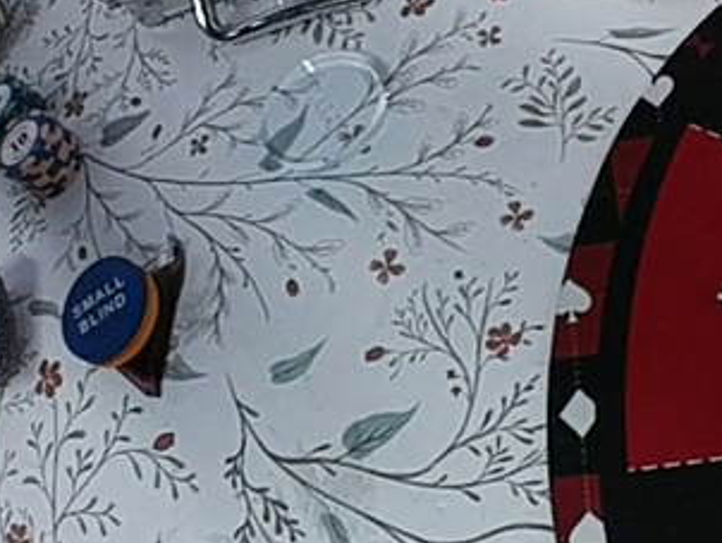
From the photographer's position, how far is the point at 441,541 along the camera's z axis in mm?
271

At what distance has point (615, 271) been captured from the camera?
0.923 ft

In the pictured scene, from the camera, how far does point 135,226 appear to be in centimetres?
38.9

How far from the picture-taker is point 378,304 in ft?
1.040

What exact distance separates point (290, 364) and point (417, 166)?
96 mm

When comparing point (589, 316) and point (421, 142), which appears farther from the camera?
point (421, 142)

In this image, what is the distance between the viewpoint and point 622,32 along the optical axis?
32.3 cm

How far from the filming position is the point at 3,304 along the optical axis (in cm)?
38.9

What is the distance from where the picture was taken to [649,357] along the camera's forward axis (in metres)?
0.264

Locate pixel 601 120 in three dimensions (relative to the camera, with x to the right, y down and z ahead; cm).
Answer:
(9.4, -6.1, 31.0)

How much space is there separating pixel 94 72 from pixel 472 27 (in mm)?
229

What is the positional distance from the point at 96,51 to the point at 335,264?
0.771 feet

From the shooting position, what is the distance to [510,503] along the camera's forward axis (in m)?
0.267

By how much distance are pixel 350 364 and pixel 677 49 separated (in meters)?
0.183

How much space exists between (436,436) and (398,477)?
20mm

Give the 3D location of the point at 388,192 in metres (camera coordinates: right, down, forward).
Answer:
(0.011, -0.032, 0.336)

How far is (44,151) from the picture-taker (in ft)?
1.321

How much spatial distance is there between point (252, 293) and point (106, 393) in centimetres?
8.4

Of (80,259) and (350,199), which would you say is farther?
(80,259)

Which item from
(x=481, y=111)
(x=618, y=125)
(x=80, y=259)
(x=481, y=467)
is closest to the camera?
(x=481, y=467)

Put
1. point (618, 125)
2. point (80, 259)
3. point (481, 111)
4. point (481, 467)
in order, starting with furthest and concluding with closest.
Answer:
point (80, 259) > point (481, 111) > point (618, 125) > point (481, 467)

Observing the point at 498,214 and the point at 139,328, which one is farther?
the point at 139,328

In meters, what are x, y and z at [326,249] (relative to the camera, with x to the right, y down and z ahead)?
(-0.014, -0.009, 0.337)
